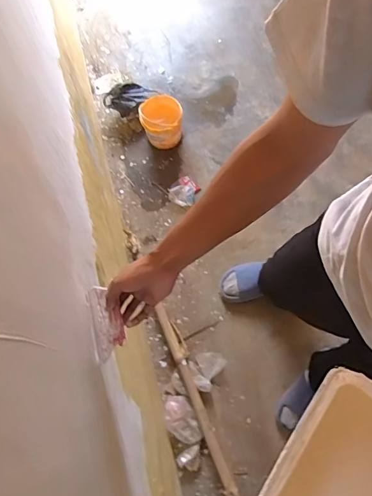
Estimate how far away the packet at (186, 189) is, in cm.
156.5
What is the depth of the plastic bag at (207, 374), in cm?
131.5
